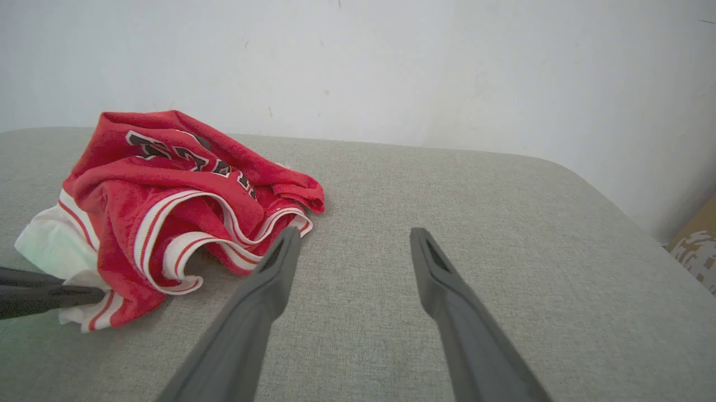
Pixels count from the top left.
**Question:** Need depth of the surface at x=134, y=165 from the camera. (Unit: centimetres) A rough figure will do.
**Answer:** 19 cm

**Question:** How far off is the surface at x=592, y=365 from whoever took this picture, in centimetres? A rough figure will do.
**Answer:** 17 cm

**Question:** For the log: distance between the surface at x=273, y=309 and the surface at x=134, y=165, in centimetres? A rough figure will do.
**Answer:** 19 cm

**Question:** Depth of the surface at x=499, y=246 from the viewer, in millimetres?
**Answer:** 251 mm

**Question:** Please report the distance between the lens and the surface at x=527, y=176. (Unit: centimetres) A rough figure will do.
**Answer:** 38 cm

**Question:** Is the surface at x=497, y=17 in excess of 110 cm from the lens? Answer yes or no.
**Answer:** no

